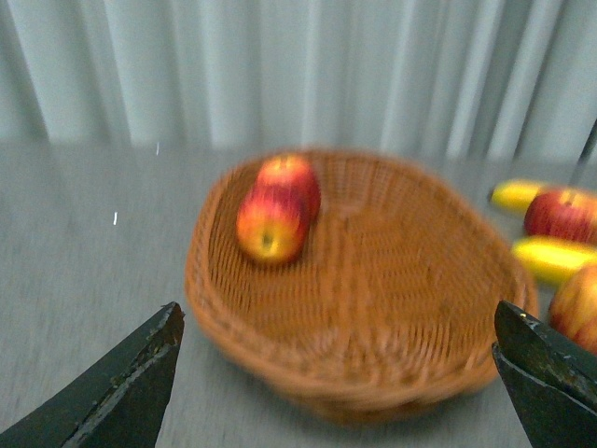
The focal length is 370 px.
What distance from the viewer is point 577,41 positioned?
1.880ft

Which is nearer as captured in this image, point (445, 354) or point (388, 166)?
point (445, 354)

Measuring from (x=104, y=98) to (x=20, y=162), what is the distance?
18.2 centimetres

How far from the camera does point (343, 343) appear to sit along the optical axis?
0.265 metres

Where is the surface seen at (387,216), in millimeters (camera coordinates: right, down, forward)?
(100, -15, 419)

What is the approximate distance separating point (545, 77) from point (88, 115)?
789 mm

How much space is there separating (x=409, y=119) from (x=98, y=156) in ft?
1.718

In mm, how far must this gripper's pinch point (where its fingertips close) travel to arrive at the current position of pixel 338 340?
177

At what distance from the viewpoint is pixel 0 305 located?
0.304m

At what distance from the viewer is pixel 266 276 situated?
326 millimetres

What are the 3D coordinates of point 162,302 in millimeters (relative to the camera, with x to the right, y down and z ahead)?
(-114, 61, 311)

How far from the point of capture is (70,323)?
0.948 ft

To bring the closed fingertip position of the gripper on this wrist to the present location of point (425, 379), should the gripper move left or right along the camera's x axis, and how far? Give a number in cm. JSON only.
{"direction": "right", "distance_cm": 5.0}

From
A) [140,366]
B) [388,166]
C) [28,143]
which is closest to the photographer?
[140,366]

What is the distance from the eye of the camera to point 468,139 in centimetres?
65.4

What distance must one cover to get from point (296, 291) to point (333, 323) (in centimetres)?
4.6

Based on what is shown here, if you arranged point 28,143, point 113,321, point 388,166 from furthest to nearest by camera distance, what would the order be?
point 28,143 → point 388,166 → point 113,321

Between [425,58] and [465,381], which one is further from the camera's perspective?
[425,58]

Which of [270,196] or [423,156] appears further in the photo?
[423,156]

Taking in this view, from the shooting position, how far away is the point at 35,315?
11.61 inches

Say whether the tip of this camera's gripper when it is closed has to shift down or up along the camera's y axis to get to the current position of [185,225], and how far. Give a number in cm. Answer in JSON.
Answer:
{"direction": "up", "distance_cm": 2.6}

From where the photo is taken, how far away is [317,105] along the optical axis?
2.042 ft

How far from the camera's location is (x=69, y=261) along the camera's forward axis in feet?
1.170

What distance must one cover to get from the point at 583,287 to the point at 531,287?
5.4 cm

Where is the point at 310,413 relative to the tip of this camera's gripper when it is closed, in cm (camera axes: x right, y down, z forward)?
(-0.2, 9.2, 12.7)

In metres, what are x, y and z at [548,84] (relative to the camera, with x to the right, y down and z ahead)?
(0.417, -0.242, 0.616)

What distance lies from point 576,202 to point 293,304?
299 millimetres
